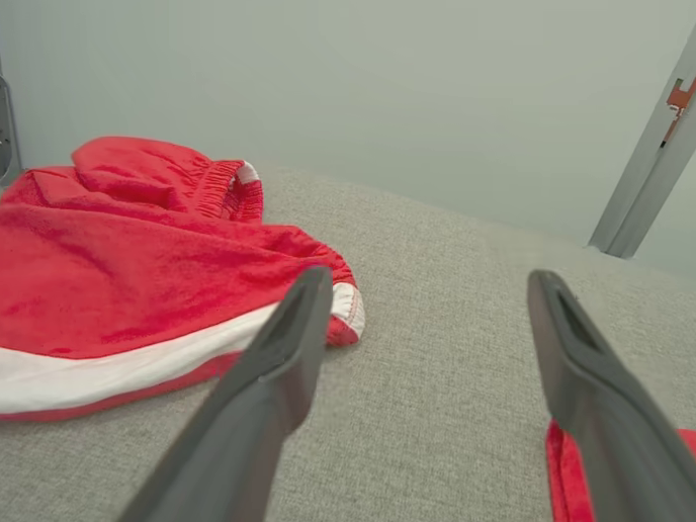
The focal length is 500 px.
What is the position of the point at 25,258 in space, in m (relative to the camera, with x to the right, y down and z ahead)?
(-0.150, -0.001, 0.248)

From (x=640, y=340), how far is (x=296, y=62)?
1.930 ft

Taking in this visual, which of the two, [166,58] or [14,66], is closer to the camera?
[166,58]

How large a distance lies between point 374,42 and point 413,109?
0.335 ft

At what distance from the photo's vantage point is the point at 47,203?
0.864ft

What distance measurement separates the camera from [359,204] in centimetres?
41.3

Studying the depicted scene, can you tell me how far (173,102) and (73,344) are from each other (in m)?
0.65

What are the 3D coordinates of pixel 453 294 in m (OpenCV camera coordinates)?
(0.069, 0.022, 0.317)

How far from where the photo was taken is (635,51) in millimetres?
580

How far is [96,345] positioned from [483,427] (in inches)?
7.14

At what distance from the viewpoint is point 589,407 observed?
2.81 inches

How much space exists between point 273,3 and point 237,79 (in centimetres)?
12.2

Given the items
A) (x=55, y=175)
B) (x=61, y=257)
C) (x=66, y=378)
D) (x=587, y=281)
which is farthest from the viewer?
(x=587, y=281)

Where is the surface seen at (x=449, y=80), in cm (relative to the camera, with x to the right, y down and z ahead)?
(13.9, -24.8, 66.3)

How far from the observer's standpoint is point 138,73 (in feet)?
2.59

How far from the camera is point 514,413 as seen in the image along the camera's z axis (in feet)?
0.79

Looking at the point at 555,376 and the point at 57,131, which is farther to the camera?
the point at 57,131

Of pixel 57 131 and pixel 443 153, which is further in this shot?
pixel 57 131

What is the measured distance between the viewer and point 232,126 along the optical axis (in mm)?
790

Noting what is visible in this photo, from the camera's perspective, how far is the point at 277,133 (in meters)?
0.77

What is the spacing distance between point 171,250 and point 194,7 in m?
0.59

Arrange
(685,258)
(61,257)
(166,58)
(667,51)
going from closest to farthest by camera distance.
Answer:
1. (61,257)
2. (667,51)
3. (685,258)
4. (166,58)

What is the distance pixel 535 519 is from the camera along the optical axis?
0.20 m
